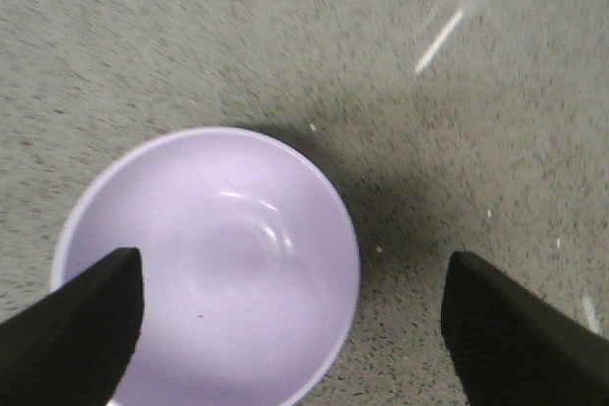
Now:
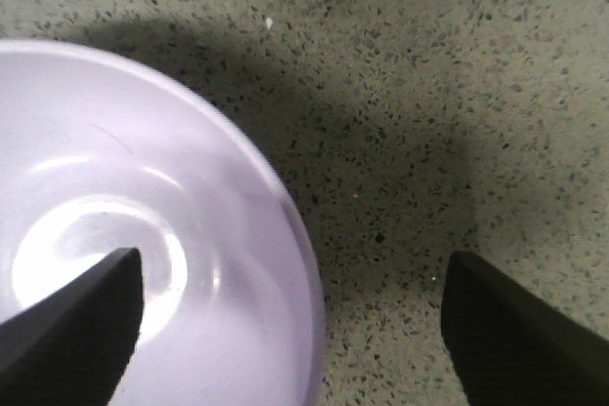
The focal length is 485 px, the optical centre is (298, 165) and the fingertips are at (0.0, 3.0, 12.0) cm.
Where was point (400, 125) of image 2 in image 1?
[388, 183]
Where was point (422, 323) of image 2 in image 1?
[408, 303]
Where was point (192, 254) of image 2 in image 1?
[281, 251]
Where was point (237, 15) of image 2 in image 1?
[295, 123]
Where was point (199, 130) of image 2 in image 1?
[289, 169]
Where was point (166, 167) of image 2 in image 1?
[267, 198]
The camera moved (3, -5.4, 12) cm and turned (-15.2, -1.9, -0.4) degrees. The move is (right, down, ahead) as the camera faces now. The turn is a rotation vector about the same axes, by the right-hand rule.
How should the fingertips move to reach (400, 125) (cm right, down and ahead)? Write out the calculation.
Match in image 1: (388, 183)
Lens distortion: small
With the camera's turn undone = (388, 183) rotated by (15.2, 1.9, 0.4) degrees = (408, 53)
Disparity in y = 53 - 125 = -72 px
Pixels from centre = 53 - 165 = -112 px
Depth = (focal length · move down - pixels from centre · move ahead) / disparity = (485 · (-5.4) - (-112) · 12) / (-72) = (-2619 - (-1344)) / (-72) = -1275 / (-72) = 17.7 cm
Right of the camera = (x - centre x) · depth / focal length = (400 - 298) · 17.7 / 485 = 3.7 cm
Down from the camera = (y - centre y) · depth / focal length = (125 - 165) · 17.7 / 485 = -1.5 cm
From the fingertips = (right, down, depth) - fingertips = (3.7, -1.5, 17.7) - (0.0, 3.0, 12.0) = (3.7, -4.5, 5.7) cm
Between the fingers? no
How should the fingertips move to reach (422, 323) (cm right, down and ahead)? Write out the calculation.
Match in image 1: (408, 303)
Lens distortion: small
With the camera's turn undone = (408, 303) rotated by (15.2, 1.9, 0.4) degrees = (420, 172)
Disparity in y = 172 - 323 = -151 px
Pixels from centre = 172 - 165 = 7 px
Depth = (focal length · move down - pixels from centre · move ahead) / disparity = (485 · (-5.4) - 7 · 12) / (-151) = (-2619 - 84) / (-151) = -2703 / (-151) = 17.9 cm
Right of the camera = (x - centre x) · depth / focal length = (422 - 298) · 17.9 / 485 = 4.6 cm
Down from the camera = (y - centre y) · depth / focal length = (323 - 165) · 17.9 / 485 = 5.8 cm
From the fingertips = (right, down, depth) - fingertips = (4.6, 5.8, 17.9) - (0.0, 3.0, 12.0) = (4.6, 2.8, 5.9) cm
Between the fingers? no
